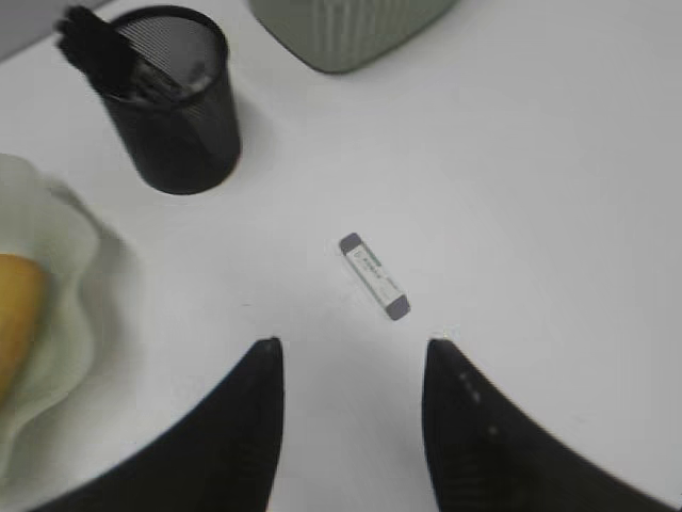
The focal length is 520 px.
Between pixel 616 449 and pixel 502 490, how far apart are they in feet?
1.023

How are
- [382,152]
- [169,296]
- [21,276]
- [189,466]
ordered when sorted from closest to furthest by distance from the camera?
1. [189,466]
2. [21,276]
3. [169,296]
4. [382,152]

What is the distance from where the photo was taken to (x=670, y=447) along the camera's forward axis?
325mm

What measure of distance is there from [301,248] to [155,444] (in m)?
0.291

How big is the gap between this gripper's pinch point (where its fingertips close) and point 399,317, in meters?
0.232

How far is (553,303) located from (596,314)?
2.9 centimetres

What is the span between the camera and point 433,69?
17.50 inches

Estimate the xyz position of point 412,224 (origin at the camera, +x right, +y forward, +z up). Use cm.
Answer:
(5.2, 38.1, 0.9)

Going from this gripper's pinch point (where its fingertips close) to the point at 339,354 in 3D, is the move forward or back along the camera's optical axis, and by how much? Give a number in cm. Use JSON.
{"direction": "forward", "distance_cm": 21.6}

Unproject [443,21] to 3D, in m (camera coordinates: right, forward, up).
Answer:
(0.091, 0.468, 0.191)

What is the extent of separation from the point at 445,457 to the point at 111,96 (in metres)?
0.276

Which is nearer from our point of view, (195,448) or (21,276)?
(195,448)

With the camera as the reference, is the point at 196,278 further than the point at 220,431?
Yes

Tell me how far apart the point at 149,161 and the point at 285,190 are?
9.5 cm

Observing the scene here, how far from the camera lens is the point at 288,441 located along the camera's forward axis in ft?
1.027

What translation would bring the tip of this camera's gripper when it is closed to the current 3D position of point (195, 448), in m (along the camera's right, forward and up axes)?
(-0.023, -0.046, 0.002)

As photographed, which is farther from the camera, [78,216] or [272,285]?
[272,285]

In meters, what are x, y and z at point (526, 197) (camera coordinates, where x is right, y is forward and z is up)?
(0.140, 0.396, 0.029)

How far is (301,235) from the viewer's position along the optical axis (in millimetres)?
372

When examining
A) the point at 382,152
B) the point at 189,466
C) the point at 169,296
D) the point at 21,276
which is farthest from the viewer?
the point at 382,152

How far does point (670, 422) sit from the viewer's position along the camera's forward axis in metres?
0.332

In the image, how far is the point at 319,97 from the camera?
0.426 meters

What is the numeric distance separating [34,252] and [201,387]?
5.30 inches

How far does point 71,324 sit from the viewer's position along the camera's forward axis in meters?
0.299

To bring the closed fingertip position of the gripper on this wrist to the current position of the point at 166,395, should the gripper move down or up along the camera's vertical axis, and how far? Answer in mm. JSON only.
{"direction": "down", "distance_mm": 64}

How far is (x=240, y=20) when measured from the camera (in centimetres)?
45.8

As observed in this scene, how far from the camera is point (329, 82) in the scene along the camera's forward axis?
43.3 cm
